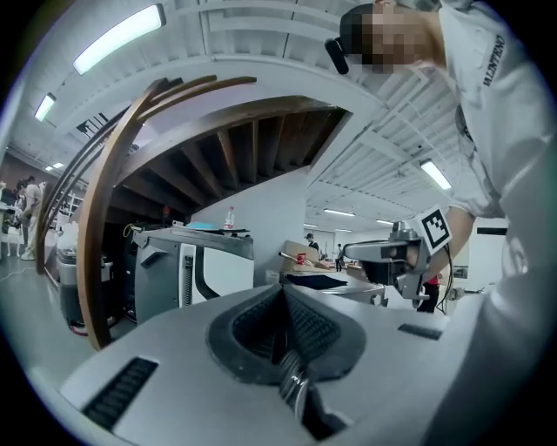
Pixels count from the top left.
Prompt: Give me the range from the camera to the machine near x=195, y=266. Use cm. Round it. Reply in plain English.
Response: From where the picture was taken, the machine near x=195, y=266 is about 53 cm away.

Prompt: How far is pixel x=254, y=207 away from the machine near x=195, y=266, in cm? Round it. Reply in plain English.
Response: distance from pixel x=254, y=207 to the machine near x=195, y=266 is roughly 149 cm

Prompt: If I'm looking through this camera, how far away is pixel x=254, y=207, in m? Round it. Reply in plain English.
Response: From the lens, pixel x=254, y=207 is about 1.96 m away.

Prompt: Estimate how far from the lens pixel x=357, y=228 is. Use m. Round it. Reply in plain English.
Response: The camera is separated from pixel x=357, y=228 by 4.73 m.

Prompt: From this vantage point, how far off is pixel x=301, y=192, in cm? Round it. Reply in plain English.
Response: Along the camera's viewing axis, pixel x=301, y=192 is 222 cm out.

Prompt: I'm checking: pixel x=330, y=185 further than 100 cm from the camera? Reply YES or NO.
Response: YES

